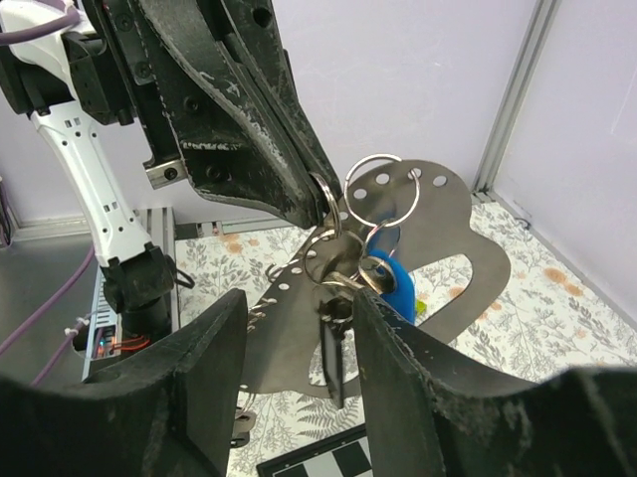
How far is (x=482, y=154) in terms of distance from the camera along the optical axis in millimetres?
1011

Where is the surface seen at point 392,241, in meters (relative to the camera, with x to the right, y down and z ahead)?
(0.026, 0.001, 0.154)

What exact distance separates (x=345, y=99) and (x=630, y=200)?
514 mm

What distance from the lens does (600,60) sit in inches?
29.04

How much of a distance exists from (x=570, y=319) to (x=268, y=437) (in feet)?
1.720

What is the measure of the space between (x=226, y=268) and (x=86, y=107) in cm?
46.0

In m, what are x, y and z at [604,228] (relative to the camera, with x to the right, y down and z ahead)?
(0.503, -0.018, 0.771)

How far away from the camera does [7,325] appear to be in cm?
61.2

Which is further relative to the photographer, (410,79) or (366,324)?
(410,79)

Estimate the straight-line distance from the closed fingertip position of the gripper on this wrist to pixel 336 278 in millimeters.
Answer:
14

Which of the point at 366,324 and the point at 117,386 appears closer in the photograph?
the point at 117,386

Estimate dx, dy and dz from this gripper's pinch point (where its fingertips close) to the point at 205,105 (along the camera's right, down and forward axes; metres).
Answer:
(-0.040, -0.075, 0.028)

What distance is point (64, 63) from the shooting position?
323 millimetres

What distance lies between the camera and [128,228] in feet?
1.711

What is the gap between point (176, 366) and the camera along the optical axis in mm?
79

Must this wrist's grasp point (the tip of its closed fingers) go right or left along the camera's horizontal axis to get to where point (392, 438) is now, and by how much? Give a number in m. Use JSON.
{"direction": "right", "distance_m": 0.022}

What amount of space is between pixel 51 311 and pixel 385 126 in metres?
0.692

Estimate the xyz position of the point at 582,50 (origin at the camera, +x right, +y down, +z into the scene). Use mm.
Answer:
(459, -328, 764)

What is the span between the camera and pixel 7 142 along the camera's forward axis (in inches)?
27.36

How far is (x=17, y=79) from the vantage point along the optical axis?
0.435 m

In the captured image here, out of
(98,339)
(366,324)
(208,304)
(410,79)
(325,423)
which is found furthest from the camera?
(410,79)

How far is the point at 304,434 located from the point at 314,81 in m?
0.591

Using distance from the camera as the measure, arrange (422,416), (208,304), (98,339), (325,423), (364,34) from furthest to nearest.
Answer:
(364,34)
(208,304)
(98,339)
(325,423)
(422,416)

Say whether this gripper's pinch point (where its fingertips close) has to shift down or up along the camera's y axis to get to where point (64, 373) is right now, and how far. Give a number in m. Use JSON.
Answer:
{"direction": "down", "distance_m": 0.161}

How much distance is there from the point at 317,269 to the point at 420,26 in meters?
0.765

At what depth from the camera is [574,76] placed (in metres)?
0.788

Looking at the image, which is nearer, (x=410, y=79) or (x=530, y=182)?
(x=410, y=79)
